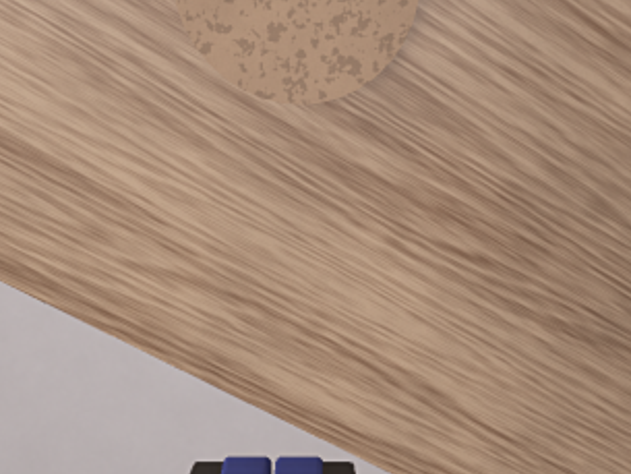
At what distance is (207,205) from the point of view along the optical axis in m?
0.314

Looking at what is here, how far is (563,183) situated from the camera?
0.976 feet

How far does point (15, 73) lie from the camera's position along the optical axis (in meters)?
0.297

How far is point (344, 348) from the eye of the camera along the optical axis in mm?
337

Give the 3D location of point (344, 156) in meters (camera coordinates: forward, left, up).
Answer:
(0.300, -0.012, 0.034)

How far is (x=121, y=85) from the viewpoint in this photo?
296mm

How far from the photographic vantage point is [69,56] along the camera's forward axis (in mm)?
293

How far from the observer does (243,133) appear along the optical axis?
0.300 m

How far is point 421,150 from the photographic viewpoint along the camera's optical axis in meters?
0.297

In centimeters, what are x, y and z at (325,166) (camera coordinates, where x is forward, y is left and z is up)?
(30.3, -0.5, 3.0)

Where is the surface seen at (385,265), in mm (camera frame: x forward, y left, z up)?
(319, -32, -13)

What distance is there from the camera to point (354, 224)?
0.312 m
